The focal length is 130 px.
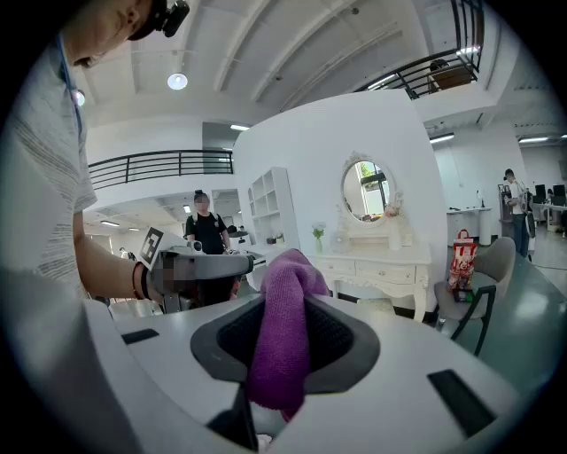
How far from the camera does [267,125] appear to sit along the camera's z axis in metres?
2.127

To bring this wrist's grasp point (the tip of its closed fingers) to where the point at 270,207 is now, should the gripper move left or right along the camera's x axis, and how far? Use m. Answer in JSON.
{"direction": "left", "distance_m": 0.207}

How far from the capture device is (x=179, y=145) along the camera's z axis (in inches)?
115.34

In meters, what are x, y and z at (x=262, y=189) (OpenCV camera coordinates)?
(-0.357, -0.616, 2.086)

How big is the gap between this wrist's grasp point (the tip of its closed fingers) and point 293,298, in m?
0.024

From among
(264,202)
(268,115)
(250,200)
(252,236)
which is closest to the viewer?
(264,202)

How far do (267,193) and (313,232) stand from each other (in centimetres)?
110.3

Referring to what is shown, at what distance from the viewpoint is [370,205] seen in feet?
3.607

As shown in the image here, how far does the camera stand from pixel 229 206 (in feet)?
12.736

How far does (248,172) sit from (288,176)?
1469mm

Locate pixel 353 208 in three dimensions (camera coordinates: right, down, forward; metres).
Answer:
(0.683, -0.185, 1.228)

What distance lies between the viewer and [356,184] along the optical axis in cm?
116.9

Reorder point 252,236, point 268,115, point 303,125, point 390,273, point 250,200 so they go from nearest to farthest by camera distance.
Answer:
point 390,273 → point 303,125 → point 250,200 → point 252,236 → point 268,115

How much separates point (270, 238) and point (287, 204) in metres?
0.732

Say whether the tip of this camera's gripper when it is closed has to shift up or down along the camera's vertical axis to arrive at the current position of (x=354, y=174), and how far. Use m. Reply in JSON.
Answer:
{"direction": "up", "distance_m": 0.569}

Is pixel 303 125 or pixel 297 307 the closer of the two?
pixel 297 307

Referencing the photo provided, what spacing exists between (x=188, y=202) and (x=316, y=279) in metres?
4.985

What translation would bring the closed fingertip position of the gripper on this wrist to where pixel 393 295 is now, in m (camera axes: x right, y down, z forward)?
(0.690, 0.375, 0.539)

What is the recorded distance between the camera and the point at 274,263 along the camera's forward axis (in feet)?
0.380

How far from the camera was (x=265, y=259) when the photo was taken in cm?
166.8

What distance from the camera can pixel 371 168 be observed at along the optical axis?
101.1 cm

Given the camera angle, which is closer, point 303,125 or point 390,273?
point 390,273

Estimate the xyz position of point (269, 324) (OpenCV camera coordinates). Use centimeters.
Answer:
(-1.0, 6.5, 7.9)

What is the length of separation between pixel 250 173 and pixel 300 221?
183.4 centimetres

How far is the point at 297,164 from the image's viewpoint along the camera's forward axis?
1.715 meters

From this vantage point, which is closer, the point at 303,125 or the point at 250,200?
the point at 303,125

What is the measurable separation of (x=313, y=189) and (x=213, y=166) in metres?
3.506
